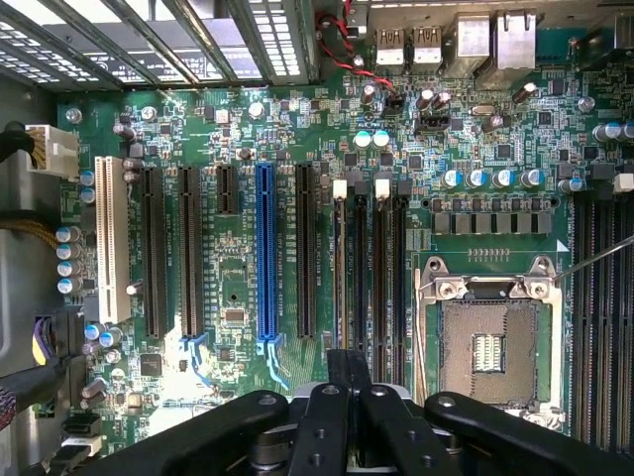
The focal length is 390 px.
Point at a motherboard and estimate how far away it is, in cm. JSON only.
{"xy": [267, 228], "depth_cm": 20.2}
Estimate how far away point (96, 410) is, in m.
0.22
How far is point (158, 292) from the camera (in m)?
0.21
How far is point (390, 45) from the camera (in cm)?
18.5
